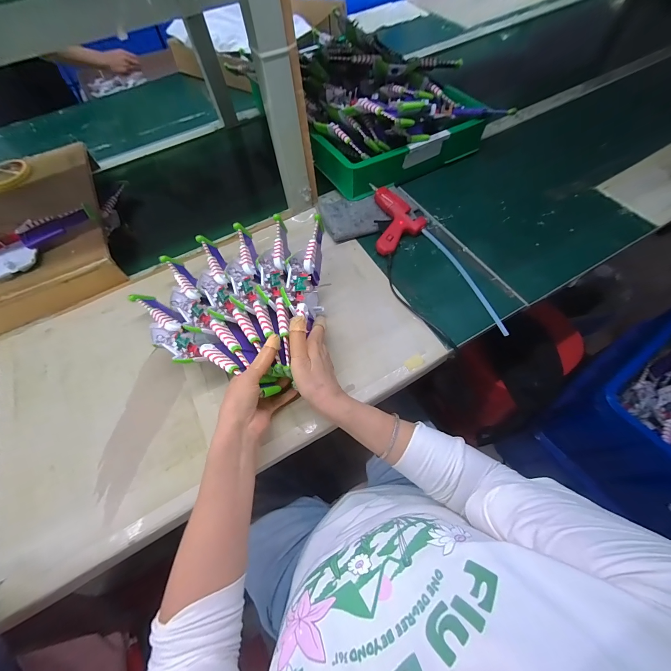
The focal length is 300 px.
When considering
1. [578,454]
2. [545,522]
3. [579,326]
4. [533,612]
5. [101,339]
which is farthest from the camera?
[579,326]

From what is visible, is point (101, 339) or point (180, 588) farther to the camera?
point (101, 339)

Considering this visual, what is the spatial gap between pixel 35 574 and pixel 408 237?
0.722 metres

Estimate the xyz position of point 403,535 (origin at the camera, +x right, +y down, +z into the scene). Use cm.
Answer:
(5.6, 16.3, 24.3)

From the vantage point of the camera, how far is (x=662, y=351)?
0.746 m

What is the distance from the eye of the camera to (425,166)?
25.80 inches

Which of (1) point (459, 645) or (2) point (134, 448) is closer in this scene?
(1) point (459, 645)

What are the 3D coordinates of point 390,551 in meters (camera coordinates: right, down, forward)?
(0.044, 0.170, 0.235)

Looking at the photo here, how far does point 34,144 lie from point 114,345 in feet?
2.730

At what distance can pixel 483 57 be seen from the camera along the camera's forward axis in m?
1.355

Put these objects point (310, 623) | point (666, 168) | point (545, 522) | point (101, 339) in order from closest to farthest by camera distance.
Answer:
point (310, 623) < point (545, 522) < point (101, 339) < point (666, 168)

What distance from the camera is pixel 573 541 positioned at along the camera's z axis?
0.671ft

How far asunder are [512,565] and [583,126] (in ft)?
3.213

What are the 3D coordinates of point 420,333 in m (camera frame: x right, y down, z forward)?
(0.139, -0.004, 0.486)

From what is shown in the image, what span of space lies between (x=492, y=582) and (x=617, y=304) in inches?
44.97

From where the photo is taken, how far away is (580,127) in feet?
2.397

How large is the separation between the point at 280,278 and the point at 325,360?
0.481ft

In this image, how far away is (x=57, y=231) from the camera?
52.4 centimetres

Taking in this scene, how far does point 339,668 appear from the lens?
0.618 feet

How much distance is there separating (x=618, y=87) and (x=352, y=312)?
844mm

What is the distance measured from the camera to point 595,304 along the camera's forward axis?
102.1 centimetres

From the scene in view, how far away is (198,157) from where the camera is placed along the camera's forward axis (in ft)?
4.142

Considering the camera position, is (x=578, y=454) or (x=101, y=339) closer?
(x=101, y=339)
